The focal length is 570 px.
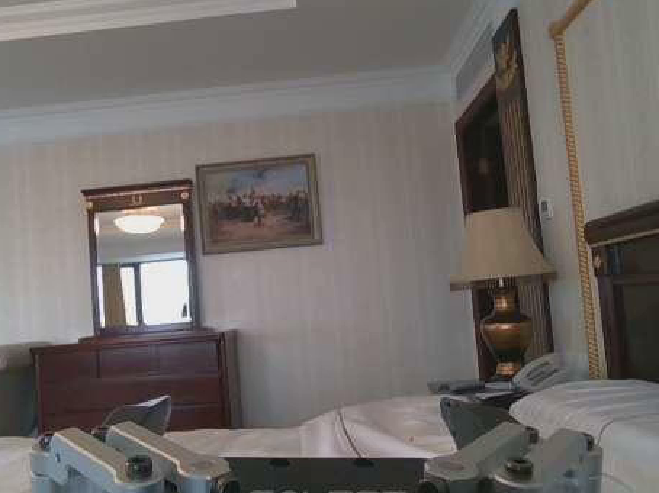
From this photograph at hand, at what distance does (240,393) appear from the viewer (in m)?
3.509

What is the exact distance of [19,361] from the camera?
3020mm

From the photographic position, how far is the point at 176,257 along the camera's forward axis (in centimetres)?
363.9

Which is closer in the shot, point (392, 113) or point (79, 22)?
point (79, 22)

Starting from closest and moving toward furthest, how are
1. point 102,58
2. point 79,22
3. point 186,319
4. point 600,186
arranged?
point 600,186, point 79,22, point 102,58, point 186,319

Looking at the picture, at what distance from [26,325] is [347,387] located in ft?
7.049

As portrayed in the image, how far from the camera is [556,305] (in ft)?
8.023

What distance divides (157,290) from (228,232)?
23.53 inches

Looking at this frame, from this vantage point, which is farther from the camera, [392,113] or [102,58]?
[392,113]

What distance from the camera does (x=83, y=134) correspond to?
3738 mm

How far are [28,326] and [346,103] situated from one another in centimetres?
256.7

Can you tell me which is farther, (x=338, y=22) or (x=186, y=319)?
(x=186, y=319)

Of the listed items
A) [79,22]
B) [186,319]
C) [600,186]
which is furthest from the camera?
[186,319]

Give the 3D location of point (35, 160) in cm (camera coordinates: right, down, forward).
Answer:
(-198.0, -58.5, 370.6)

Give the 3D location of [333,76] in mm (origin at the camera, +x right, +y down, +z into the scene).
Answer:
(17, -1102, 3766)

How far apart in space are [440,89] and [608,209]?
6.747ft

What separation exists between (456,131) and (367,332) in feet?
4.592

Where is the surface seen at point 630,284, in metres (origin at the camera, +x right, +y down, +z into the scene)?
(0.921, 0.121, 1.818)

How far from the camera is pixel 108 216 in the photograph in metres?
3.644

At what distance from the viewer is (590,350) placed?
2.148 metres

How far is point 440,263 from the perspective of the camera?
3.722 meters

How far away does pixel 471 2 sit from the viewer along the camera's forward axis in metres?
3.068

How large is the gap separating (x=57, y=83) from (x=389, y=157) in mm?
2120
